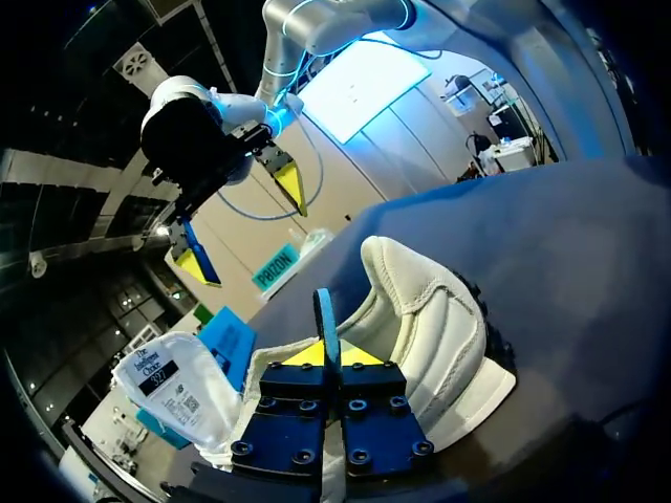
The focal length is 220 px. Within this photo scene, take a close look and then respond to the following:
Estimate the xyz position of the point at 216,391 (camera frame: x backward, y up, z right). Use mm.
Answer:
(-112, -90, -78)

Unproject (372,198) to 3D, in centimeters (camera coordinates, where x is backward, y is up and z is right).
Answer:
(-211.6, 57.3, 38.5)

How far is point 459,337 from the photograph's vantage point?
0.090m

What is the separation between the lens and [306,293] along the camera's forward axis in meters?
0.607

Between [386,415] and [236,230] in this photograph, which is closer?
[386,415]

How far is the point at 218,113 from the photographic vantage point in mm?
206

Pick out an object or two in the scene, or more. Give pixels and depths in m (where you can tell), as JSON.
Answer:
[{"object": "shoe", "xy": [440, 314], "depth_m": 0.090}, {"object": "thin blue insole", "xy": [323, 312]}]

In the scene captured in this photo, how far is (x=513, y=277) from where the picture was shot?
15.2 centimetres

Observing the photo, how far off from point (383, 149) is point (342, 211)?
80.1 centimetres

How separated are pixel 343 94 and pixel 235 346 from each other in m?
1.910

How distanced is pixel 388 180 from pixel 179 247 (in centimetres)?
223.6

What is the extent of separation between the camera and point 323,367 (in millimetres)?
86

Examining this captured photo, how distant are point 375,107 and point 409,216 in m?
1.527

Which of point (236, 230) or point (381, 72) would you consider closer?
point (381, 72)

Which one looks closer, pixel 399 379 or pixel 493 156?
pixel 399 379

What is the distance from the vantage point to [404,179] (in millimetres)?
2155

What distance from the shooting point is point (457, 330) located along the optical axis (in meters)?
0.091

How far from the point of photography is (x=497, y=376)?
8.8cm
